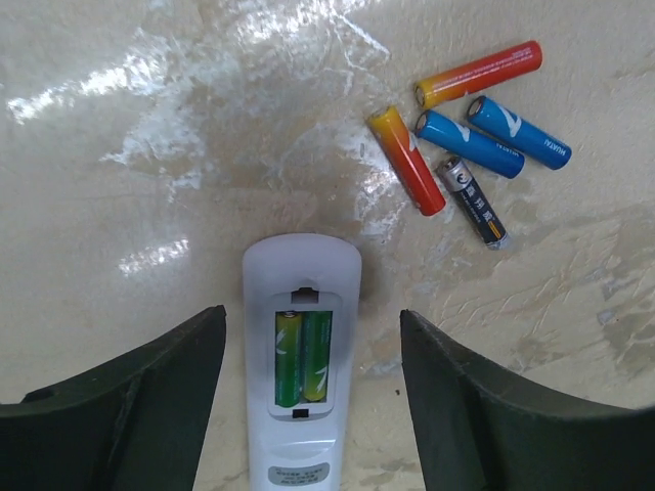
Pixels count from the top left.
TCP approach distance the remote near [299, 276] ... 0.3 in
